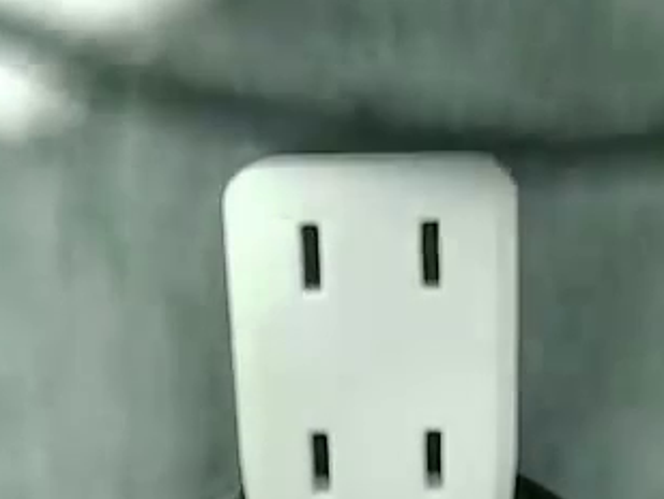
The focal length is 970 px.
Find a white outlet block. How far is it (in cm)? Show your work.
Location: (372, 373)
Edge pixels: (234, 391), (515, 384)
Span in pixels = sqrt((515 - 234)^2 + (391 - 384)^2) = 281 px
Physical span: about 3.0 cm
Distance = focal length * physical span / span in pixels = 970 * 3.0 / 281 = 10.4 cm
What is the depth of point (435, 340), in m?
0.10
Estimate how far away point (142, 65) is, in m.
0.11
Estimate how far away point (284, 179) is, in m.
0.10
